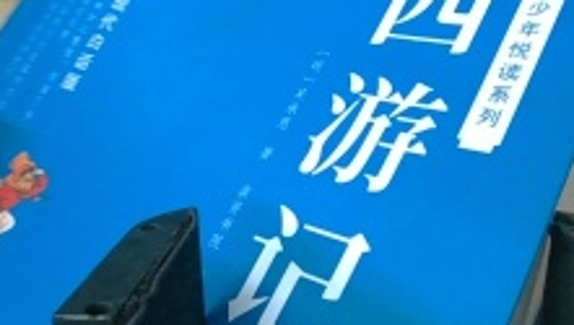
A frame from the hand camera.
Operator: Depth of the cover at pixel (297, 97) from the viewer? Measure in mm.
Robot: Approximately 110 millimetres.
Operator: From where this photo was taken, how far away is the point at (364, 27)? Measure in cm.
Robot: Depth: 11.2 centimetres.
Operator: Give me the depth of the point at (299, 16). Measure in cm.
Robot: Depth: 12.6 centimetres.
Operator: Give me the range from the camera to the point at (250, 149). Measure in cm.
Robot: That's 10.7 centimetres.
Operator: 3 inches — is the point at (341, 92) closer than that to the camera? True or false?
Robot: false
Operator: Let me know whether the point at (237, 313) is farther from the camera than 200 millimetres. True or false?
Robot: false
